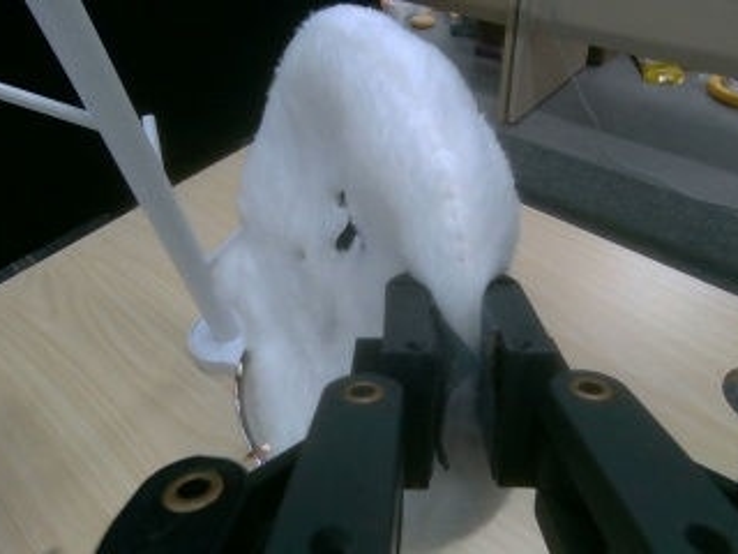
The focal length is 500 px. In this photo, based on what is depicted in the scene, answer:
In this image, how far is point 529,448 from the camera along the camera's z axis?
3.00 inches

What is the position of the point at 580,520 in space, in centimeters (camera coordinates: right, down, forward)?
(2.7, 3.1, 6.3)

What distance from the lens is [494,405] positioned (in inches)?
3.12

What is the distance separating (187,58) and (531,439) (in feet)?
2.080

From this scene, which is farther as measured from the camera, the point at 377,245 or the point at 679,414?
the point at 679,414

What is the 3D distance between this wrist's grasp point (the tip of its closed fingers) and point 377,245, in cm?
2.0

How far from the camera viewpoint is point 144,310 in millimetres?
433

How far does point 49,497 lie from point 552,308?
37.2 cm

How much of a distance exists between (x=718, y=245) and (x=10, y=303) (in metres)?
1.540

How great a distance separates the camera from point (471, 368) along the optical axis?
0.298 ft

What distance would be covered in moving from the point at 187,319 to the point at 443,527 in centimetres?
36.7

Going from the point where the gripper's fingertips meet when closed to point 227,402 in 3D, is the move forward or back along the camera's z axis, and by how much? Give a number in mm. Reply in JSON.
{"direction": "forward", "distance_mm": 252}

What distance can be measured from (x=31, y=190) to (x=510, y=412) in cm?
60.8

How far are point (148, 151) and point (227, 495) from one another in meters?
0.262

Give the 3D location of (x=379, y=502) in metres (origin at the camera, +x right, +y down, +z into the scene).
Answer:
(0.001, 0.023, 0.052)

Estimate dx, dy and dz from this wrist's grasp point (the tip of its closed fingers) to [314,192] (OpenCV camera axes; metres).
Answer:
(-0.032, -0.032, 0.040)

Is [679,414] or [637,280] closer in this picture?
[679,414]

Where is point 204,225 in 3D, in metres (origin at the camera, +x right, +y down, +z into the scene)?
(-0.162, -0.051, 0.506)

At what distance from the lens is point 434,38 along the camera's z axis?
8.063 ft

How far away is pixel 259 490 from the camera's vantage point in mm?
63

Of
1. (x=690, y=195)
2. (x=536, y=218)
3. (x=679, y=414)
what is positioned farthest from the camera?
(x=690, y=195)

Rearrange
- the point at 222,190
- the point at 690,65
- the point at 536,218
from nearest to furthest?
the point at 536,218 < the point at 222,190 < the point at 690,65

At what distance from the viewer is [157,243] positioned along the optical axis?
0.492m

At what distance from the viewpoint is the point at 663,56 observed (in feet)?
4.411

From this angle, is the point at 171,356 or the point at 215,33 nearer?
the point at 171,356

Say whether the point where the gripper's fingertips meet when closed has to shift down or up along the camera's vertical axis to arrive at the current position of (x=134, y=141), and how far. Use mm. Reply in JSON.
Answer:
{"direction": "up", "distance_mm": 77}

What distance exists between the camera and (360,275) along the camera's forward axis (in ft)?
0.415
